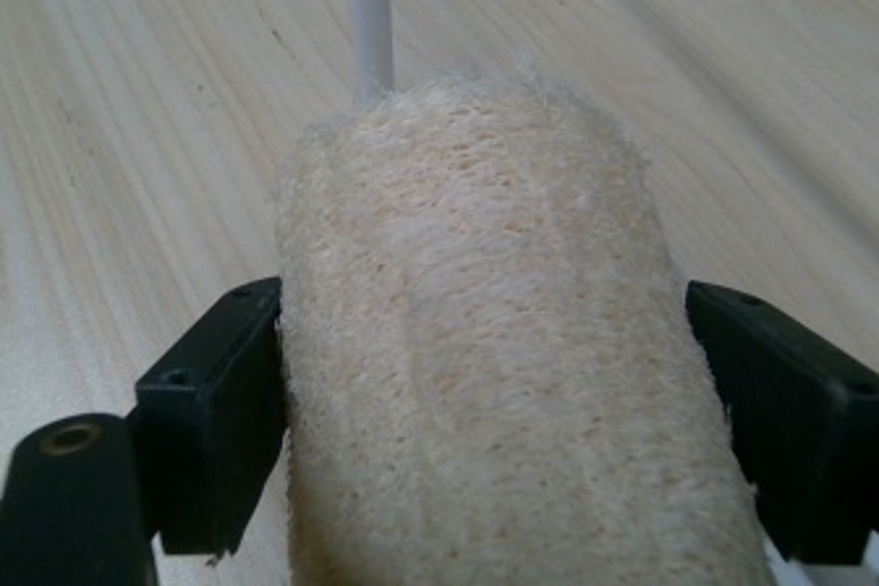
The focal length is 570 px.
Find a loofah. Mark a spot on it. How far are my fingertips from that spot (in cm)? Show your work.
Where the fingertips would meet: at (475, 305), depth ~ 11.2 cm
Loofah: at (514, 459), depth ~ 6.1 cm
Ahead = object depth - fingertip depth = 6.1 - 11.2 = -5.1 cm
Right of the fingertips ~ 0.0 cm
Down from the fingertips ~ 1.4 cm
Total distance = sqrt(ahead**2 + right**2 + down**2) = sqrt((-5.1)**2 + 0.0**2 + 1.4**2) = 5.3 cm
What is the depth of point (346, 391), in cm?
7.0
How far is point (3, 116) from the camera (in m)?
0.149
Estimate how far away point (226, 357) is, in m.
0.071
